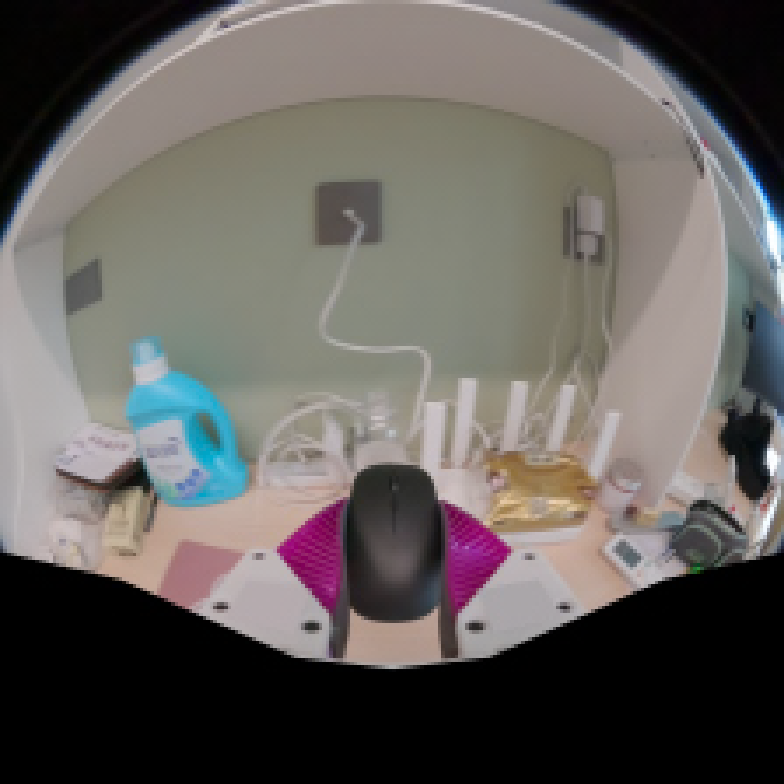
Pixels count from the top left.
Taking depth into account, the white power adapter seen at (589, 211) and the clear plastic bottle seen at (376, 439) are 46 cm apart.
